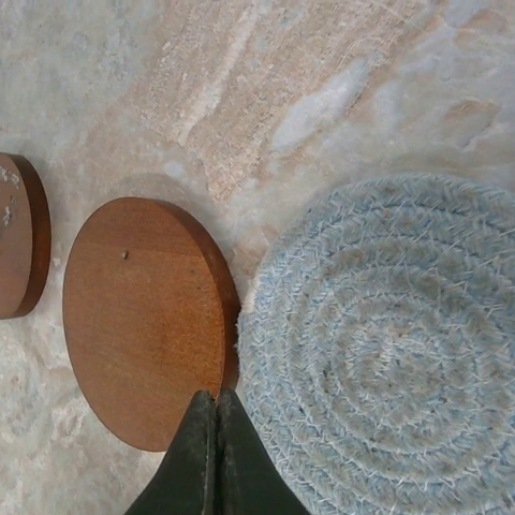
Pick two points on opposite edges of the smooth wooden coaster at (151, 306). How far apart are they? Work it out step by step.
Actual span ≈ 10.4 cm
Opposite edges: (151, 200), (151, 450)
Span in the image = 450 - 200 = 250 px
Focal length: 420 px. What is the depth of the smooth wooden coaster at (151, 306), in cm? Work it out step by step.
Distance = focal length × actual span / span in the image = 420 × 10.4 / 250 = 17.5 cm
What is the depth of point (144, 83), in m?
0.187
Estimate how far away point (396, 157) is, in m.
0.116
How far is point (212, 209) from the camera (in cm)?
16.2
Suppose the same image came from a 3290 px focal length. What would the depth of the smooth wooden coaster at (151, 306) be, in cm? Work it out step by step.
Distance = focal length × actual span / span in the image = 3290 × 10.4 / 250 = 136.9 cm
